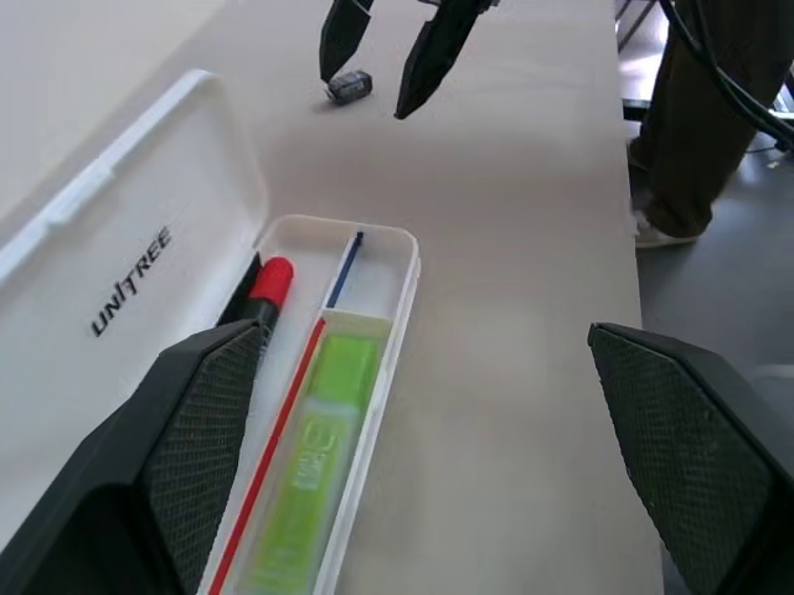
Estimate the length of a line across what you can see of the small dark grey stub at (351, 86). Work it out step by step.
Actual span ~ 3.7 cm
Edges: (326, 93), (371, 82)
Span in the image = sqrt((371 - 326)**2 + (93 - 82)**2) = 46 px
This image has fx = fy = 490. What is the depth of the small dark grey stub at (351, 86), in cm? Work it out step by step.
Distance = focal length * actual span / span in the image = 490 * 3.7 / 46 = 39.4 cm
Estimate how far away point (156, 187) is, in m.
0.195
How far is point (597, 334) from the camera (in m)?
0.102
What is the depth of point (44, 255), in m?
0.149
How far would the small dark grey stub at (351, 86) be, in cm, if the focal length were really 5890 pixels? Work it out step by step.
Distance = focal length * actual span / span in the image = 5890 * 3.7 / 46 = 473.8 cm
